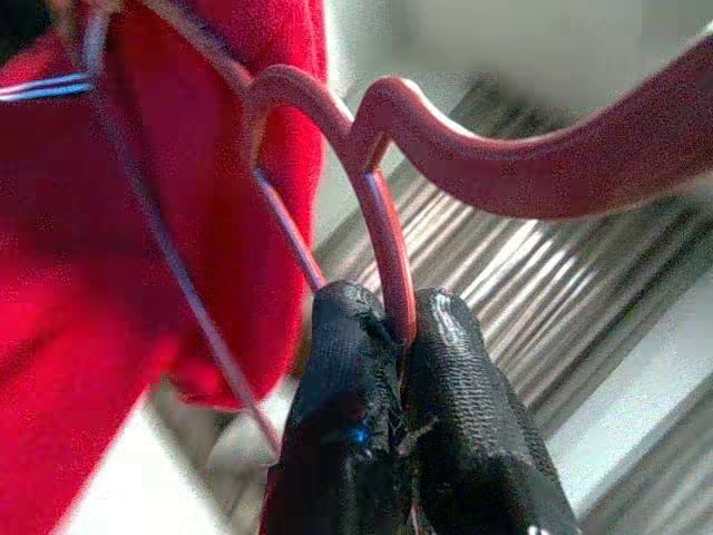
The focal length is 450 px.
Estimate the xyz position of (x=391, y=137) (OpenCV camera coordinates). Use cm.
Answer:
(0.6, -2.0, 7.0)

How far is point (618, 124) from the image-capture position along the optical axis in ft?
0.170

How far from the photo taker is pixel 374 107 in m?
0.070

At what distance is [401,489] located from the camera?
0.192ft

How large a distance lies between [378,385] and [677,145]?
0.046 meters

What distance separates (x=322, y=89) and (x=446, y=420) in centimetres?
6.0

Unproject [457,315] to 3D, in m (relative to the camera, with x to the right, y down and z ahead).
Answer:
(0.018, 0.009, 0.077)

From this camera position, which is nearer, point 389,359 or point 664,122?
point 664,122

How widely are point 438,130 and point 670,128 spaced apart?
0.087 ft

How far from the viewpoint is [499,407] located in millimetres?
62

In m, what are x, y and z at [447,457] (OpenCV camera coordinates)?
(0.012, 0.024, 0.058)

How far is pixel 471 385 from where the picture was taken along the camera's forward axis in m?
0.064

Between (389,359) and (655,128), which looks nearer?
(655,128)

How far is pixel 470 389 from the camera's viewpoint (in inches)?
2.48

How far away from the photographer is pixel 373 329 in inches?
2.90

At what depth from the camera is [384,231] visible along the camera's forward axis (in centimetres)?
7.9

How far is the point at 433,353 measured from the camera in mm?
70

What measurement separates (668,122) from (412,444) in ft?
0.163

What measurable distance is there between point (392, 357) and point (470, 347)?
0.040 ft
